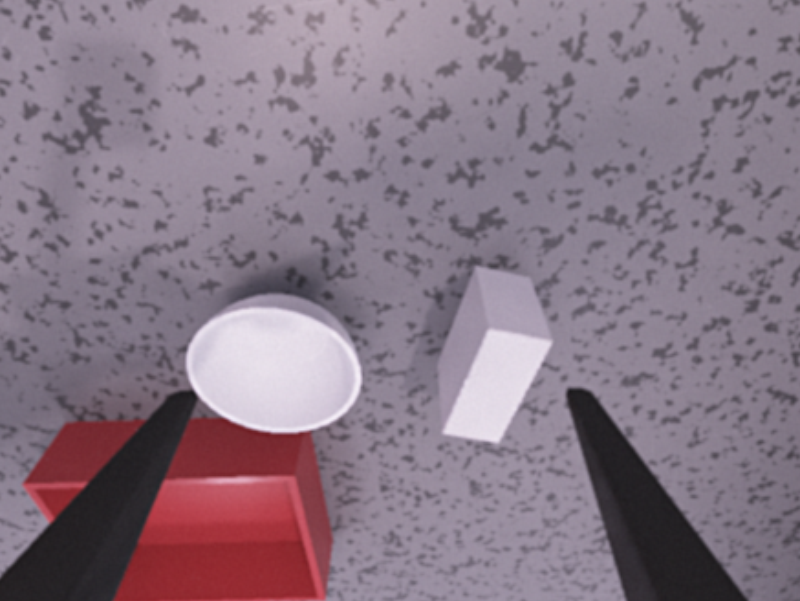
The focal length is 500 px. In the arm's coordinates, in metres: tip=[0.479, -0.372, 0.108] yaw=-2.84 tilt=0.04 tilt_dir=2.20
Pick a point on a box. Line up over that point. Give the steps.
Box: at (491, 354)
Spot straight below the gripper: (395, 151)
Offset right in the picture: about 0.054 m
Offset up in the picture: about -0.100 m
Picture right, in the arm's axes = (cos(yaw), sin(yaw)) = (cos(-2.84), sin(-2.84)) = (-0.955, -0.297)
Picture up, in the arm's axes = (-sin(yaw), cos(yaw)) = (0.297, -0.955)
Move = offset right * picture right + offset up * picture up = 0.054 * (-0.955, -0.297) + (-0.100) * (0.297, -0.955) = (-0.081, 0.079) m
Target = tip + move = (0.479, -0.372) + (-0.081, 0.079) = (0.398, -0.293) m
Length of the move = sqrt((-0.081)^2 + 0.079^2) = 0.113 m
Lined up before moving (within 0.02 m)? 0.113 >= 0.02, so no
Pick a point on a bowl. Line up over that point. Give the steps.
Bowl: at (275, 363)
Spot straight below the gripper: (395, 151)
Offset right in the picture: about -0.093 m
Offset up in the picture: about -0.162 m
Picture right, in the arm's axes = (cos(yaw), sin(yaw)) = (cos(-2.84), sin(-2.84)) = (-0.955, -0.297)
Picture up, in the arm's axes = (-sin(yaw), cos(yaw)) = (0.297, -0.955)
Move = offset right * picture right + offset up * picture up = -0.093 * (-0.955, -0.297) + (-0.162) * (0.297, -0.955) = (0.041, 0.182) m
Target = tip + move = (0.479, -0.372) + (0.041, 0.182) = (0.520, -0.190) m
Length of the move = sqrt(0.041^2 + 0.182^2) = 0.187 m
Lined up before moving (within 0.02 m)? 0.187 >= 0.02, so no
